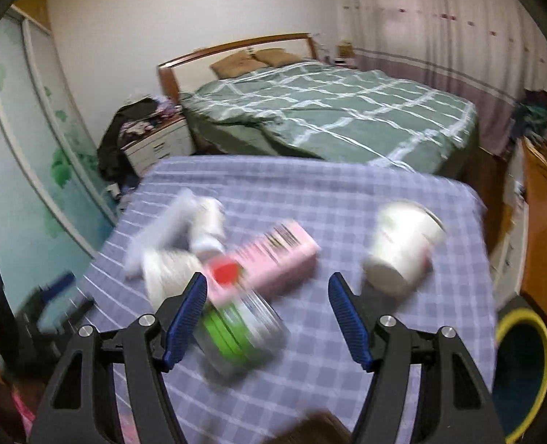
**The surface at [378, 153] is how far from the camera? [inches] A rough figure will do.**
About 26 in.

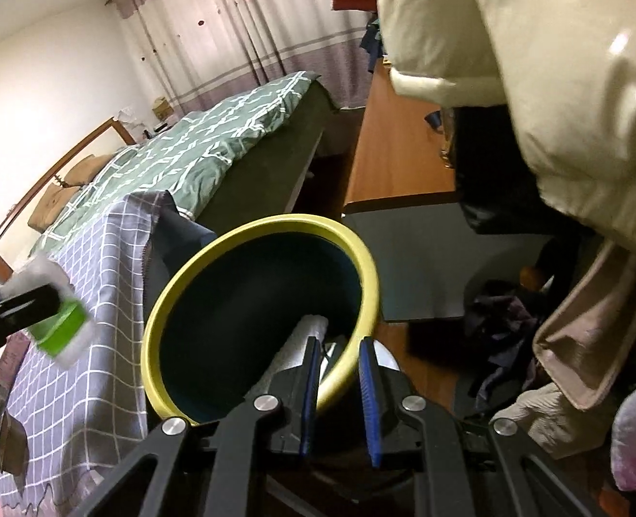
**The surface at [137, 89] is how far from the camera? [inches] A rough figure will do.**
About 103 in.

